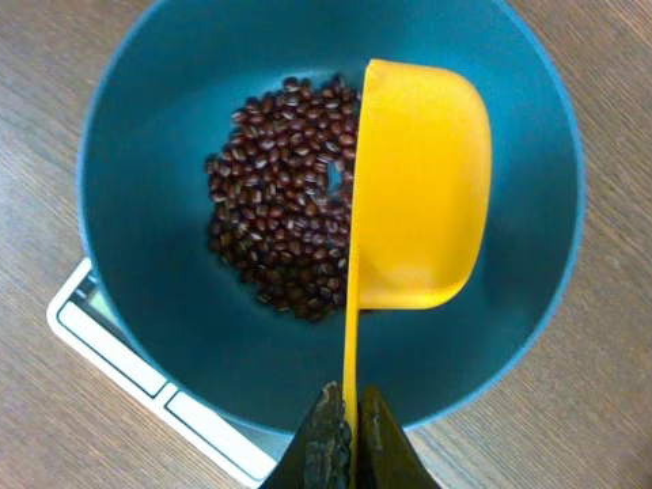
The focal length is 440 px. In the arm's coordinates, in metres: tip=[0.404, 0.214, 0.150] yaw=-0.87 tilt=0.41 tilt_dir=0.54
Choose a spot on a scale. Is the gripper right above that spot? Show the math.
Scale: pixel (243, 448)
Spot straight below the gripper: (339, 310)
Error right in the image ≈ -0.050 m
Error up in the image ≈ -0.081 m
Image right, in the arm's axes = (cos(yaw), sin(yaw)) = (cos(-0.87), sin(-0.87)) = (0.645, -0.764)
Image up, in the arm's axes = (-sin(yaw), cos(yaw)) = (0.764, 0.645)
Move = error right * image right + error up * image up = -0.050 * (0.645, -0.764) + (-0.081) * (0.764, 0.645) = (-0.094, -0.014) m
Goal = tip + move = (0.404, 0.214) + (-0.094, -0.014) = (0.310, 0.200) m
Distance to move = sqrt((-0.094)^2 + (-0.014)^2) = 0.095 m
Lined up (within 0.02 m)? 0.095 >= 0.02, so no
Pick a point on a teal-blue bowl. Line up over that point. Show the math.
Teal-blue bowl: pixel (207, 53)
Spot straight below the gripper: (339, 310)
Error right in the image ≈ -0.053 m
Error up in the image ≈ 0.106 m
Image right, in the arm's axes = (cos(yaw), sin(yaw)) = (cos(-0.87), sin(-0.87)) = (0.645, -0.764)
Image up, in the arm's axes = (-sin(yaw), cos(yaw)) = (0.764, 0.645)
Move = error right * image right + error up * image up = -0.053 * (0.645, -0.764) + 0.106 * (0.764, 0.645) = (0.047, 0.109) m
Goal = tip + move = (0.404, 0.214) + (0.047, 0.109) = (0.451, 0.323) m
Distance to move = sqrt(0.047^2 + 0.109^2) = 0.119 m
Lined up before the move (within 0.02 m)? 0.119 >= 0.02, so no
